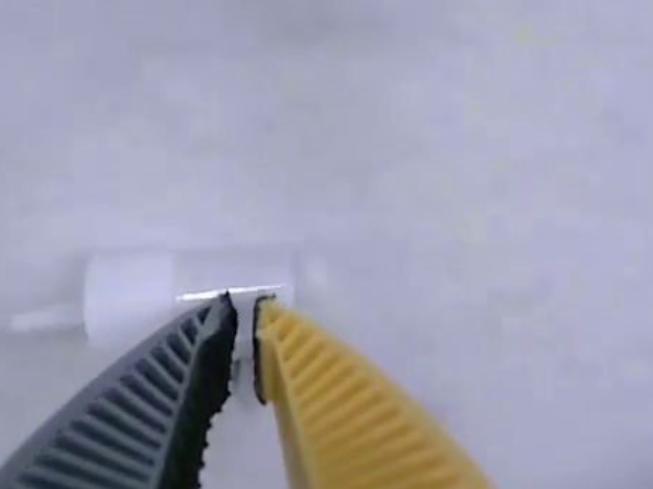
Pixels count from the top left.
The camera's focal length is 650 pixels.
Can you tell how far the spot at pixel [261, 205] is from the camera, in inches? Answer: 5.4
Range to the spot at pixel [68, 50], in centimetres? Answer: 13.0
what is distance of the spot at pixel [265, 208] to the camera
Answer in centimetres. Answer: 13.8
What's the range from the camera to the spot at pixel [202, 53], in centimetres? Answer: 13.0
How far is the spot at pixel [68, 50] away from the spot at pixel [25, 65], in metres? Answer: 0.010
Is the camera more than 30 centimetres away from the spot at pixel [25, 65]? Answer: No
